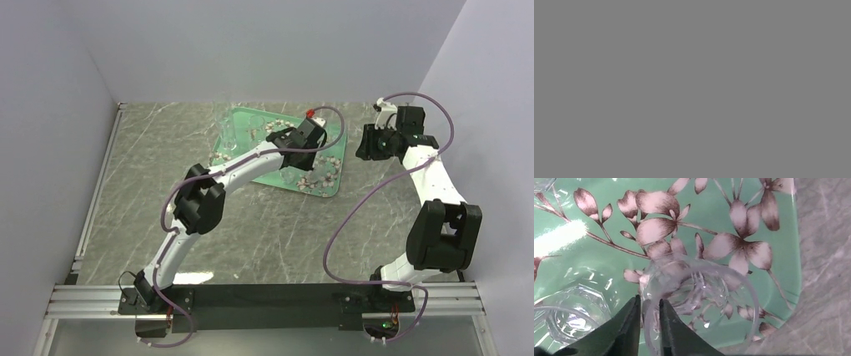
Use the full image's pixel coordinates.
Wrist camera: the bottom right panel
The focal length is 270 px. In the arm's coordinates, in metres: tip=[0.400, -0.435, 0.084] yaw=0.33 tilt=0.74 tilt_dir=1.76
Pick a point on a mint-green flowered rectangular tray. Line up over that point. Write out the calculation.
Mint-green flowered rectangular tray: at (614, 183)
Spot straight below the gripper: (644, 285)
Offset right in the picture: about -0.021 m
Offset up in the picture: about 0.075 m
Picture right, in the arm's axes = (cos(yaw), sin(yaw)) = (cos(0.33), sin(0.33)) = (0.946, 0.324)
Picture up, in the arm's axes = (-sin(yaw), cos(yaw)) = (-0.324, 0.946)
Move = offset right * picture right + offset up * picture up = -0.021 * (0.946, 0.324) + 0.075 * (-0.324, 0.946) = (-0.044, 0.064) m
Target = tip + move = (0.400, -0.435) + (-0.044, 0.064) = (0.356, -0.371) m
Distance to move = sqrt((-0.044)^2 + 0.064^2) = 0.078 m
Already lined up (within 0.02 m)? 0.078 >= 0.02, so no
